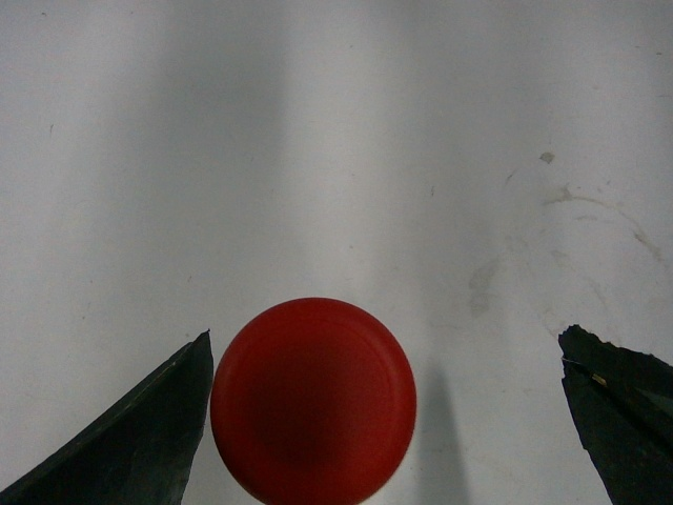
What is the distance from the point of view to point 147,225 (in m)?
0.159

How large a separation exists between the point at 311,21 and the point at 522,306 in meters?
0.151

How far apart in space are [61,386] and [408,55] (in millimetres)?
184

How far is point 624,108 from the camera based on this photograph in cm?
17.5

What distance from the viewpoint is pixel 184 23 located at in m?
0.190

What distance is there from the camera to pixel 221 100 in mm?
177

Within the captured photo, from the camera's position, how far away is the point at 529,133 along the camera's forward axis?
171 mm

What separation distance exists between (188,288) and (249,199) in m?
0.040

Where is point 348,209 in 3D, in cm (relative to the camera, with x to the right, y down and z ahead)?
(0.1, -2.0, 16.0)

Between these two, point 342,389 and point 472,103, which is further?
point 472,103

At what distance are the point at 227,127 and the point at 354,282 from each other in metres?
0.083

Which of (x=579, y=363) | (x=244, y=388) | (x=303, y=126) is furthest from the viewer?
(x=303, y=126)

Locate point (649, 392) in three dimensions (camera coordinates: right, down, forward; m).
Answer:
(0.076, 0.033, 0.106)

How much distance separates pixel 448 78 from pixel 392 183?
0.184 ft

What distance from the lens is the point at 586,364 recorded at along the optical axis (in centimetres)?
9.4

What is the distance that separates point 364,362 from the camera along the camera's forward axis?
7.6cm

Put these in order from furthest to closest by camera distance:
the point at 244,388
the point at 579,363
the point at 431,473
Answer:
the point at 431,473 → the point at 579,363 → the point at 244,388

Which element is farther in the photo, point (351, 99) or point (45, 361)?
point (351, 99)

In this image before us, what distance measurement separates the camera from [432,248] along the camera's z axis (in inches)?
6.12

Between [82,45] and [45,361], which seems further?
[82,45]

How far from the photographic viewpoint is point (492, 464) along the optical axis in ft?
0.440

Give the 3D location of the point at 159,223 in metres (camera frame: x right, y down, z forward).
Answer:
(-0.070, -0.015, 0.159)

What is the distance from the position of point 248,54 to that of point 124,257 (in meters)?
0.101
